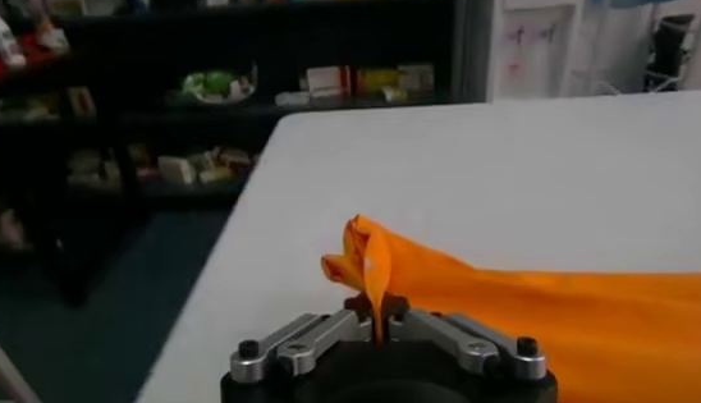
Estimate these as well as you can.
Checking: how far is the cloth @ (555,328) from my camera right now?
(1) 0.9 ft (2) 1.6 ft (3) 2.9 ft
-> 1
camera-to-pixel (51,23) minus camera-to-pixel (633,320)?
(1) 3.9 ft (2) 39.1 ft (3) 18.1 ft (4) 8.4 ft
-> 1
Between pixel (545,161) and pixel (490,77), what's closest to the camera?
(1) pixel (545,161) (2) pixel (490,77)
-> 1
